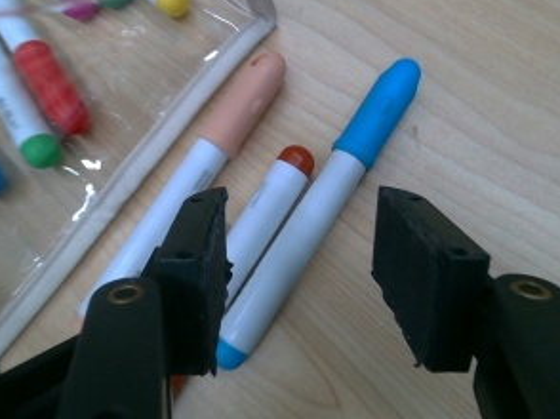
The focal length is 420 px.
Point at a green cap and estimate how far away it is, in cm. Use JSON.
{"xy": [40, 151], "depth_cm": 16.8}
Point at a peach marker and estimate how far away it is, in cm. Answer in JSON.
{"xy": [248, 94], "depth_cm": 16.6}
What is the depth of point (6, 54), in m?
0.18
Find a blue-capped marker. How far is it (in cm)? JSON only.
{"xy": [360, 141], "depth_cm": 15.4}
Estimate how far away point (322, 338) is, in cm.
15.4
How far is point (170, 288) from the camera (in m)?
0.07
